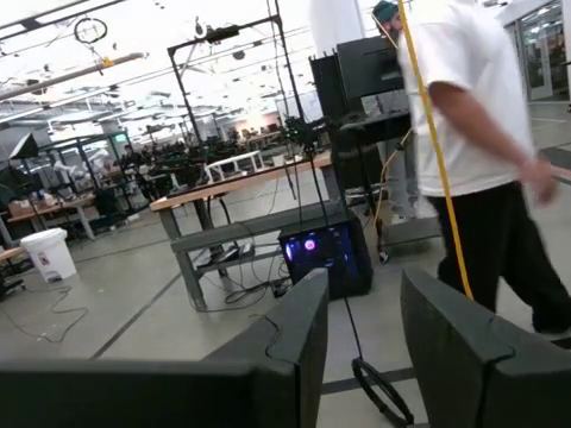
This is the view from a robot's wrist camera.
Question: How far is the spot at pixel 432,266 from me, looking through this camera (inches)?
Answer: About 90 inches.

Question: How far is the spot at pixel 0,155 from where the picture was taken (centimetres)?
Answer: Its depth is about 573 centimetres.

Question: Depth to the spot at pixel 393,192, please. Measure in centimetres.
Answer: The spot at pixel 393,192 sits about 300 centimetres away.

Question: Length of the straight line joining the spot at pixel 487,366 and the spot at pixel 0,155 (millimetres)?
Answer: About 6967 millimetres, straight-line.

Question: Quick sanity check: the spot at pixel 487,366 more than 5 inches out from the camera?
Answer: No

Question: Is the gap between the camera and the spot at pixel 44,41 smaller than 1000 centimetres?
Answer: Yes

